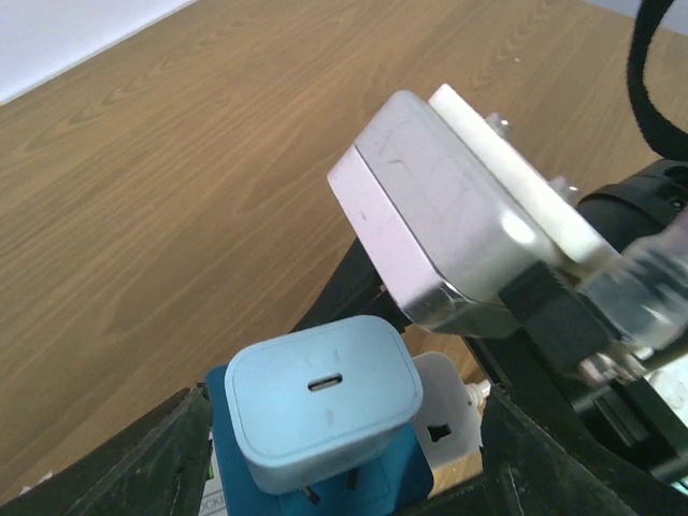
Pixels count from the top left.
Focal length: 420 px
left shift needed to align gripper with the blue square plastic socket block located at (395, 481)?
No.
Operator here: in the gripper camera, should I jog up or down to aim at the blue square plastic socket block located at (395, 481)?
Down.
